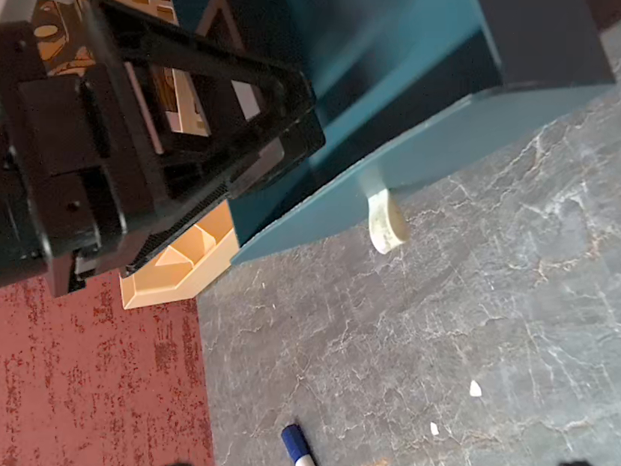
What distance is there between the surface at (124, 60) and the surface at (408, 264)? Use millimeters.
=> Roughly 223 millimeters
depth from camera for the surface at (124, 60)
Use millimeters.
=> Roughly 158 millimeters
between the surface at (408, 264) and the surface at (544, 417) which is further from camera
=> The surface at (408, 264)
How much distance separates the camera from the surface at (187, 52)? Use millimeters.
=> Roughly 174 millimeters
From this vantage point, how far off is the surface at (193, 41)? Use millimeters.
=> Roughly 177 millimeters
